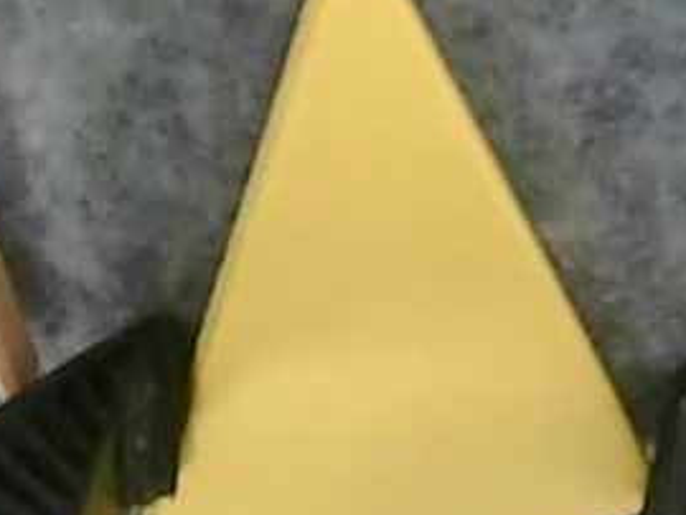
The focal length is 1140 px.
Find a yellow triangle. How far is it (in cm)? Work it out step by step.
Position in the image: (410, 422)
Edges: (211, 298), (628, 428)
Size in the image = √((628 − 211)² + (428 − 298)²) = 437 px
True size ≈ 4.3 cm
Depth = focal length × true size ÷ size in the image = 1140 × 4.3 ÷ 437 = 11.2 cm
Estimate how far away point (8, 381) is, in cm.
11.3
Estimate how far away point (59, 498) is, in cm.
9.7
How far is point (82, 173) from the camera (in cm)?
10.3
